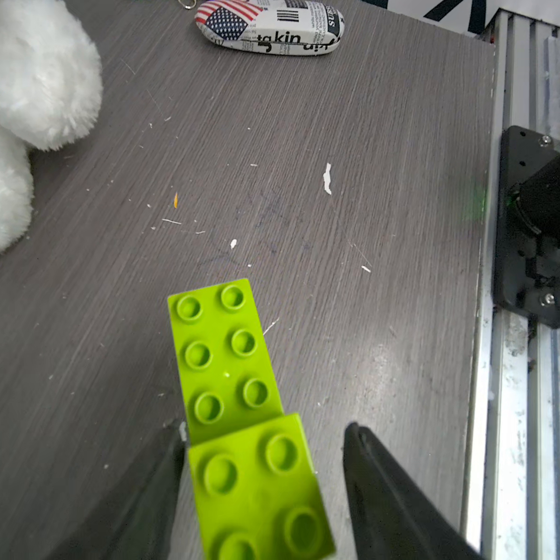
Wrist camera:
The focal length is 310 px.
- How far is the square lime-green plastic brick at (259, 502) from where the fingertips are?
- Around 1.7 centimeters
